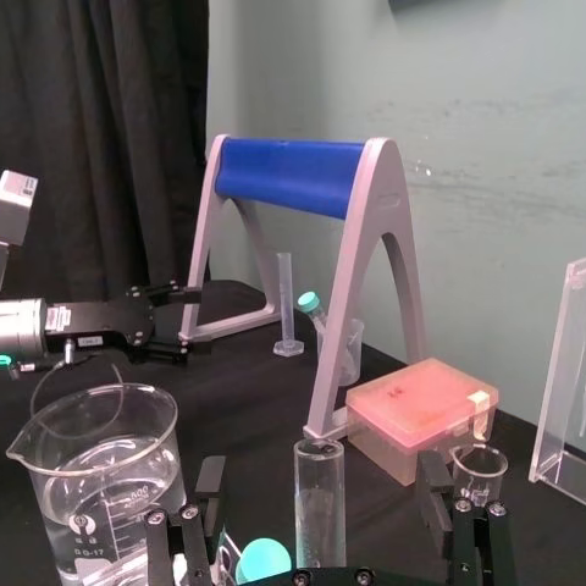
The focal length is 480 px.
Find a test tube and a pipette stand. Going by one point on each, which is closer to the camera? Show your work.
Test tube: pixel (287, 347), depth ≈ 64.2 cm
Pipette stand: pixel (350, 182), depth ≈ 42.9 cm
Compare the depths: 42.9 < 64.2
Closer to the camera: pipette stand
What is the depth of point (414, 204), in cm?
87.5
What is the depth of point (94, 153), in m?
1.020
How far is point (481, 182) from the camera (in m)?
0.752
